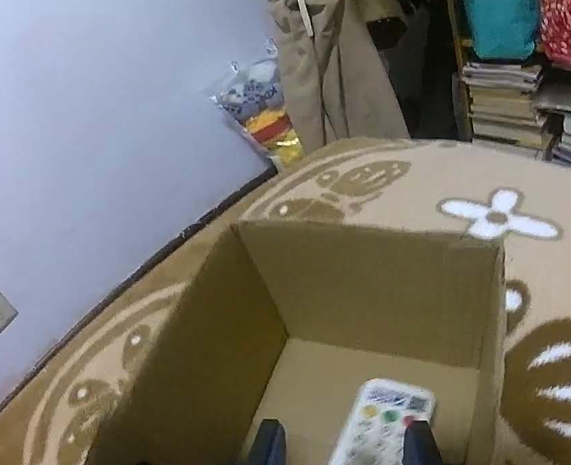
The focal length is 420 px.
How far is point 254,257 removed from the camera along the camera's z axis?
0.239m

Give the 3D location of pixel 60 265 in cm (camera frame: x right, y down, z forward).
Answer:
(-62.1, 5.8, 104.1)

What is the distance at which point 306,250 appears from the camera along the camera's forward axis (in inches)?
8.69

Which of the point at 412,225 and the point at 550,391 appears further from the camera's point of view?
the point at 412,225

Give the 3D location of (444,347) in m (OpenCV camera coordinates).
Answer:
(0.093, 0.065, 0.225)

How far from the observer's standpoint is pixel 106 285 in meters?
1.145

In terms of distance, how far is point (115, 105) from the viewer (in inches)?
40.75

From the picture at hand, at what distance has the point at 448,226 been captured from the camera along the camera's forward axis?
34.4 cm

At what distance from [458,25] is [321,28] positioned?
0.330 m

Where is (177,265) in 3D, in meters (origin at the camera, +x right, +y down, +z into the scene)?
(-0.122, 0.033, 0.462)

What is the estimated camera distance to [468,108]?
0.991 meters

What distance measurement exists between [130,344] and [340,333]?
225mm

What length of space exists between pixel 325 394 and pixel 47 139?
1.016m

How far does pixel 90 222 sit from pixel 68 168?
16.3 centimetres

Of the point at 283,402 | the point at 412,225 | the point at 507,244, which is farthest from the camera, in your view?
the point at 412,225

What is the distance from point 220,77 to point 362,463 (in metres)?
1.189

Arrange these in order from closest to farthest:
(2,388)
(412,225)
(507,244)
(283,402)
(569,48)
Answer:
(283,402), (507,244), (412,225), (569,48), (2,388)

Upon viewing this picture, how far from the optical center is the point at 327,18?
3.094 ft

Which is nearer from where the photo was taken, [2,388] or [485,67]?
[485,67]

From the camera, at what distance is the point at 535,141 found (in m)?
0.908

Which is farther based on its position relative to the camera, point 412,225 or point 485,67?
point 485,67

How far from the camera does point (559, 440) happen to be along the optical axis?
0.572 ft

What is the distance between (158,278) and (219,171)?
86.5cm
